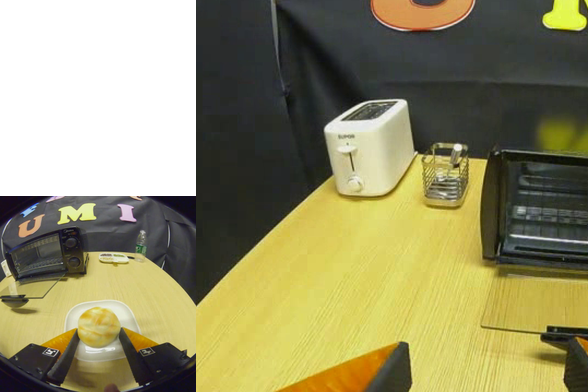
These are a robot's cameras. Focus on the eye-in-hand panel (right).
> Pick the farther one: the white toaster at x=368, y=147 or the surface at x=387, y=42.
surface at x=387, y=42
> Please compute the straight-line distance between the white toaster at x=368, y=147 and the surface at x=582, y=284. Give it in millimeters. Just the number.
423
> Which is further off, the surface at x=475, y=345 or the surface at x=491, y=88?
surface at x=491, y=88
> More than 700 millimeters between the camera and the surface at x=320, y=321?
No
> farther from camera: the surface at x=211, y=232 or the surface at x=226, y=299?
surface at x=211, y=232
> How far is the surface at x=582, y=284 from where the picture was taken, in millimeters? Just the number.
389
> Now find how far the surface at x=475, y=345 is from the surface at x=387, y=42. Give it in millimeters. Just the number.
782
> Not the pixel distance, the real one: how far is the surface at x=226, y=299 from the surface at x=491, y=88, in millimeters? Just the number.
739
